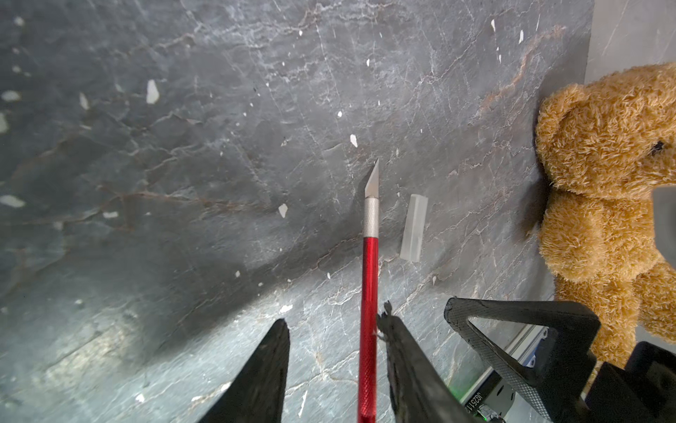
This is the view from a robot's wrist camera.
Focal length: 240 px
gripper to the red carving knife move?? left right up down fwd back
I'd say 1.9 centimetres right, 2.8 centimetres up and 5.5 centimetres forward.
